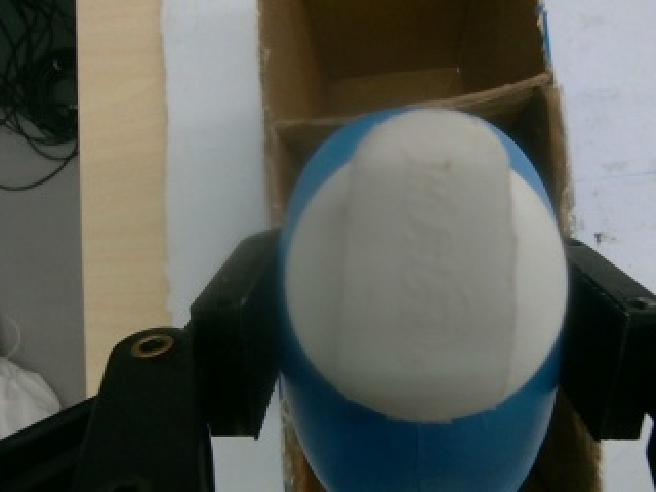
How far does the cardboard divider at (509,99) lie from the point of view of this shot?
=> roughly 0.147 meters
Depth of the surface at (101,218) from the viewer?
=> roughly 0.376 meters
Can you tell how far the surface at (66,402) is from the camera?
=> roughly 1.098 meters
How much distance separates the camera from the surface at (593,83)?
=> roughly 0.293 meters
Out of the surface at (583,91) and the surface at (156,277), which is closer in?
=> the surface at (583,91)
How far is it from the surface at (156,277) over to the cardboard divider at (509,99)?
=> roughly 0.296 meters
